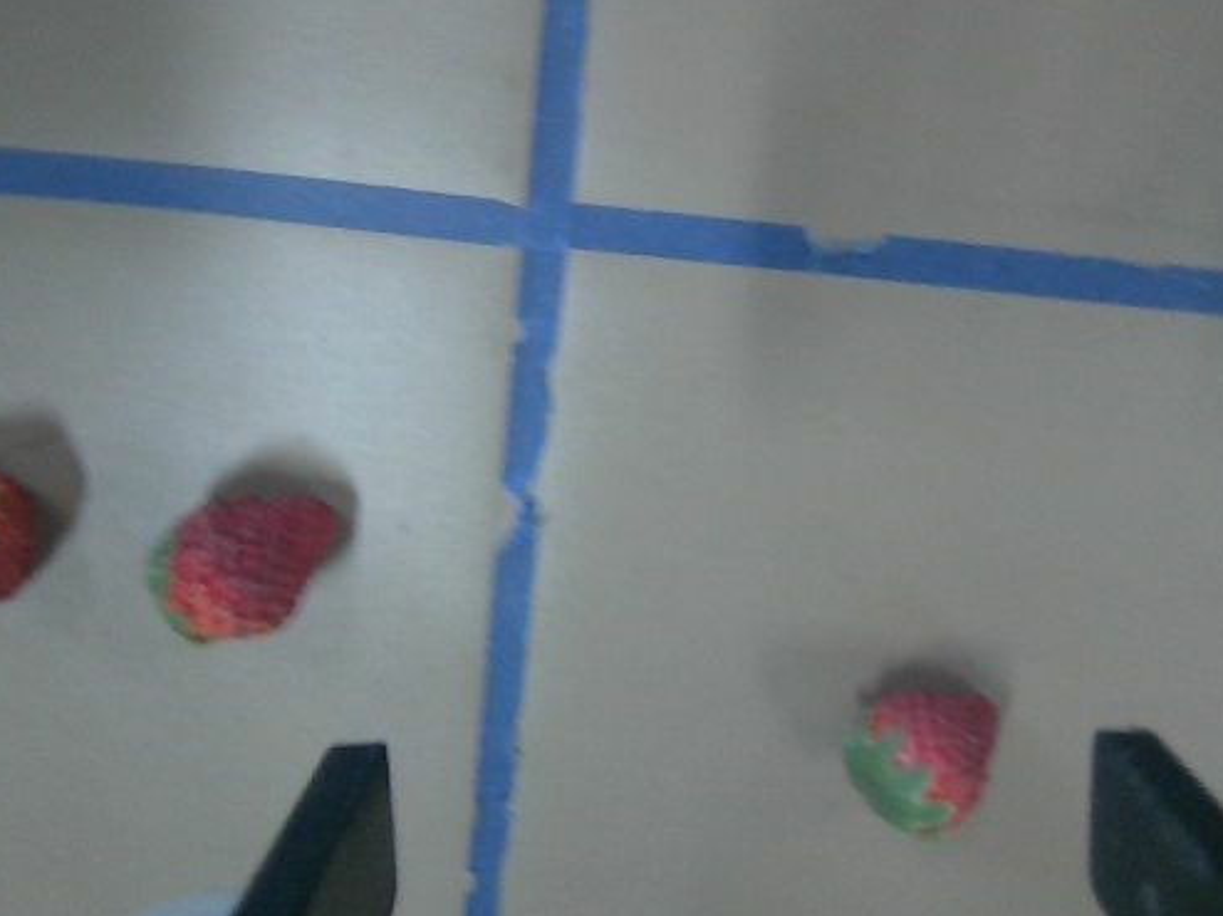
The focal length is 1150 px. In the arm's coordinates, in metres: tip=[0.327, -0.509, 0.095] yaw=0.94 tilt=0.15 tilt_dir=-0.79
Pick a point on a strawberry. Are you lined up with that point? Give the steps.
Strawberry: pixel (922, 743)
Spot straight below the gripper: (715, 495)
Gap right in the image ≈ 0.044 m
Gap up in the image ≈ -0.051 m
Image right, in the arm's axes = (cos(yaw), sin(yaw)) = (cos(0.94), sin(0.94)) = (0.590, 0.808)
Image up, in the arm's axes = (-sin(yaw), cos(yaw)) = (-0.808, 0.590)
Move = gap right × image right + gap up × image up = 0.044 × (0.590, 0.808) + (-0.051) × (-0.808, 0.590) = (0.067, 0.005) m
Goal = tip + move = (0.327, -0.509) + (0.067, 0.005) = (0.394, -0.504) m
Length of the move = √(0.067² + 0.005²) = 0.067 m
Lined up (within 0.02 m)? 0.067 ≥ 0.02, so no
